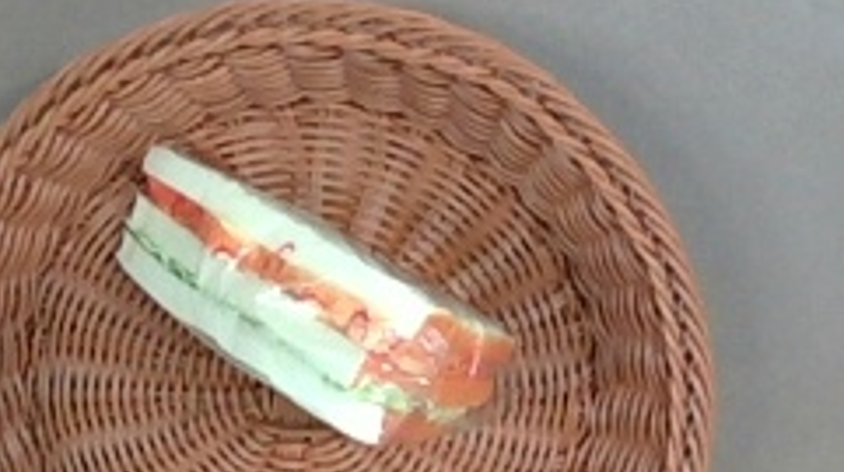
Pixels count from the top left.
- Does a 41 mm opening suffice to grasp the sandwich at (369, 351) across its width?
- nope
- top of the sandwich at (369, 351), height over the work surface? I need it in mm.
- ~135 mm
